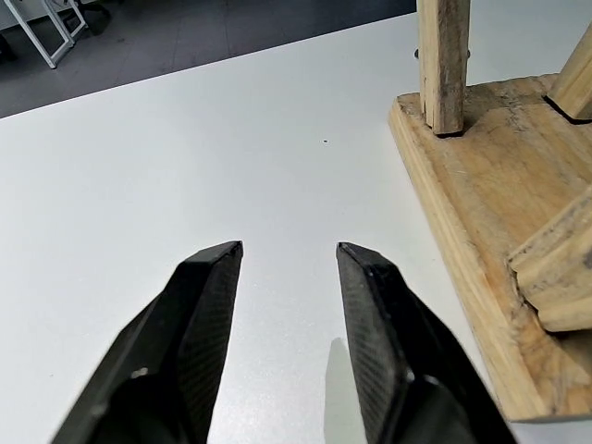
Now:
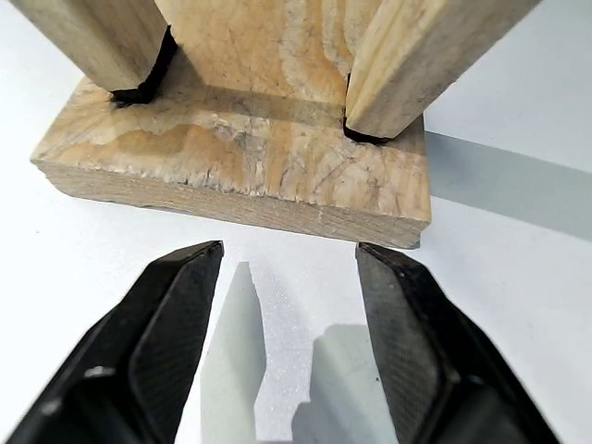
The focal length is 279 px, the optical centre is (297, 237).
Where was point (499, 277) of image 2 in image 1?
out of view
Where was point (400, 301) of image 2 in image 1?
on the gripper
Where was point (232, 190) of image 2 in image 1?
moved
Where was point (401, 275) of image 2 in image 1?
on the gripper
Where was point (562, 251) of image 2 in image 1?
out of view
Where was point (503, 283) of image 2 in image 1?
out of view
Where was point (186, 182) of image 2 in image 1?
moved
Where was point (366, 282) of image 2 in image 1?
on the gripper
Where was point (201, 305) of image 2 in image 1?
on the gripper
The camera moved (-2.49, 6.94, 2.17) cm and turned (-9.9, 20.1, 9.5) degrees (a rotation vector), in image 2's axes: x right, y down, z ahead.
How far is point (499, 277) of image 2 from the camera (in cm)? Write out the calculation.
In image 1: out of view, so can't triangulate
Estimated depth ≈ 11.9 cm
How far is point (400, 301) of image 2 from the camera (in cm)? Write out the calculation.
In image 1: it moves with the camera, so can't triangulate
Estimated depth ≈ 6.6 cm
